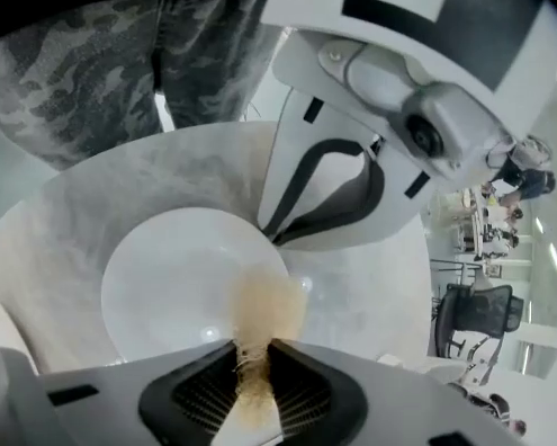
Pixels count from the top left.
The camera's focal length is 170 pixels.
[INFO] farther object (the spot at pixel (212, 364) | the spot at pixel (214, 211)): The spot at pixel (214, 211)
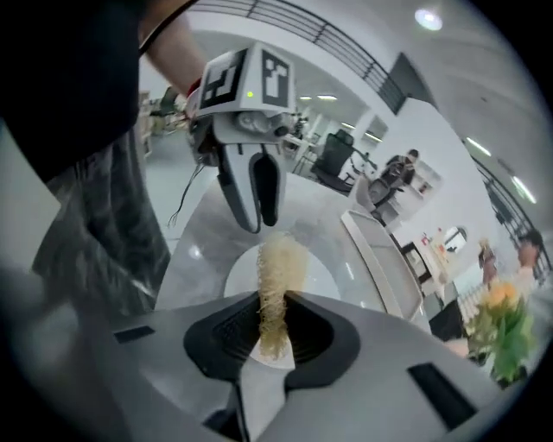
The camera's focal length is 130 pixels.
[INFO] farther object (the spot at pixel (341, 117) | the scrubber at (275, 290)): The spot at pixel (341, 117)
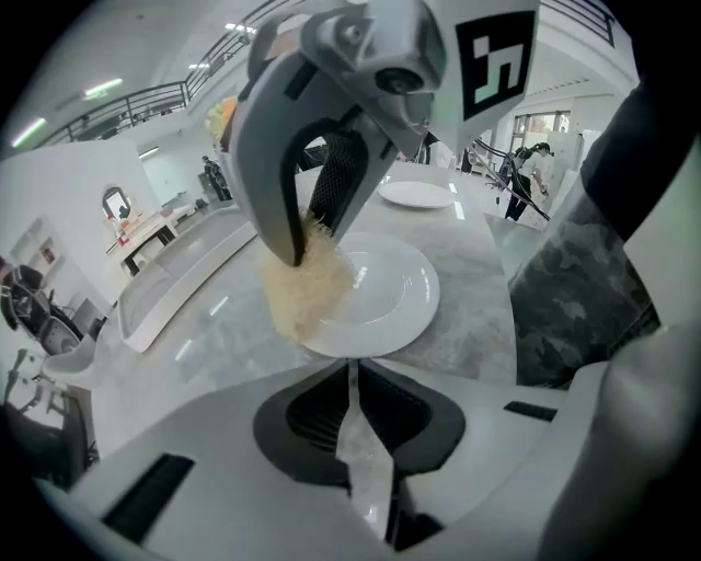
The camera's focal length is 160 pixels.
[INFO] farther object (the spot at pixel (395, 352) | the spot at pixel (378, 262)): The spot at pixel (378, 262)
